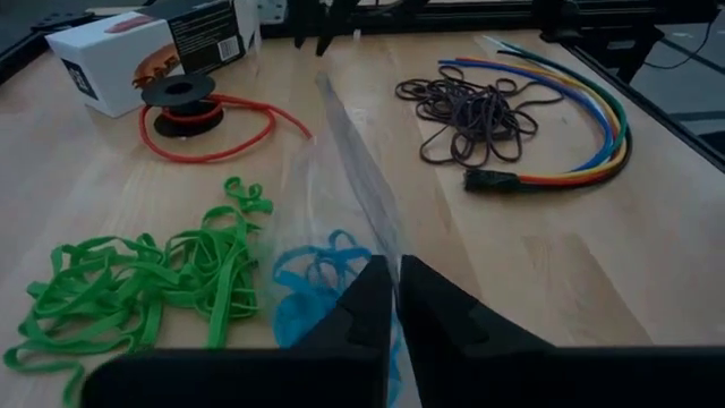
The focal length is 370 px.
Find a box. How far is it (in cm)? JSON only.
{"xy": [182, 35], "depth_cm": 40.0}
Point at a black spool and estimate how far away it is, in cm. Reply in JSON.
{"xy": [177, 92], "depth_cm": 35.0}
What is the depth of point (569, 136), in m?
0.350
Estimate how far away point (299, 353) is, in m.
0.036
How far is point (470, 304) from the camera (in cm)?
7.4
